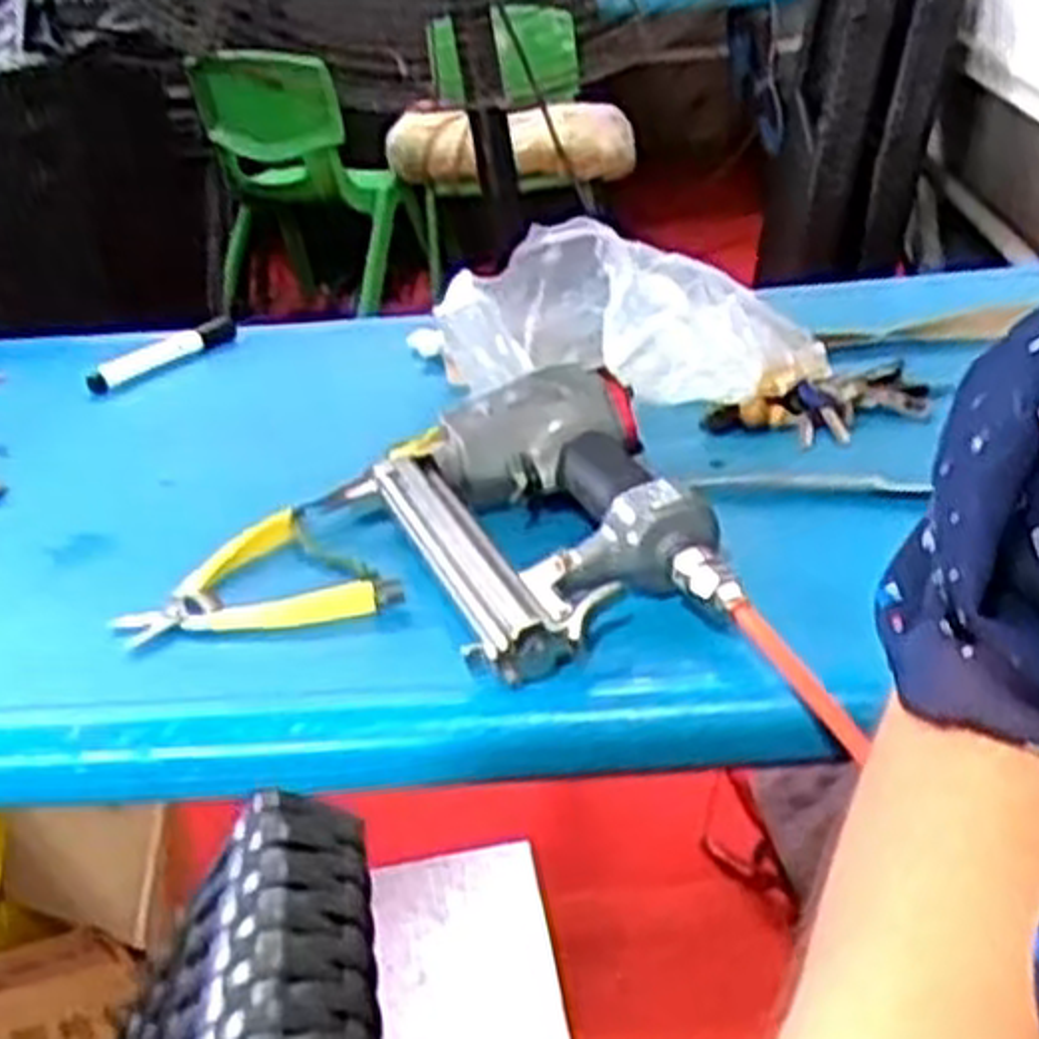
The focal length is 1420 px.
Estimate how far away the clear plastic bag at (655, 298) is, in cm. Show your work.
Endpoints: (432, 313), (812, 333)
Real size ≈ 24.5 cm
Apparent size = √((812 - 432)² + (333 - 313)²) = 381 px
Depth = focal length × real size / apparent size = 1420 × 24.5 / 381 = 91.3 cm
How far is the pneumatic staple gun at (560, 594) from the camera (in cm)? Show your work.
Endpoints: (559, 367), (718, 620)
Real size ≈ 16.2 cm
Apparent size = √((718 - 559)² + (620 - 367)²) = 299 px
Depth = focal length × real size / apparent size = 1420 × 16.2 / 299 = 76.9 cm
